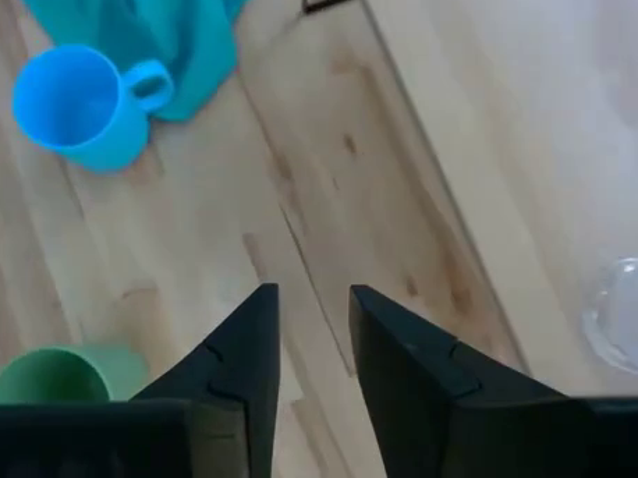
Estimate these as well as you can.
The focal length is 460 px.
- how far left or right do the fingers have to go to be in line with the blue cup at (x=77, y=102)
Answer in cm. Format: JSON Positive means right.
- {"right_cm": -19.5}
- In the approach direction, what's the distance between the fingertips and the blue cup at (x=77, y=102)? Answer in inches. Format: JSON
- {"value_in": 12.5}
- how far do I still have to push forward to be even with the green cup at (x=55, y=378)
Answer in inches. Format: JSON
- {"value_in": 7.2}
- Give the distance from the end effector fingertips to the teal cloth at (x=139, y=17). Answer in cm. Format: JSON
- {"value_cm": 40.1}
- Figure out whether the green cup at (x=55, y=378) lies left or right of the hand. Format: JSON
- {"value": "left"}
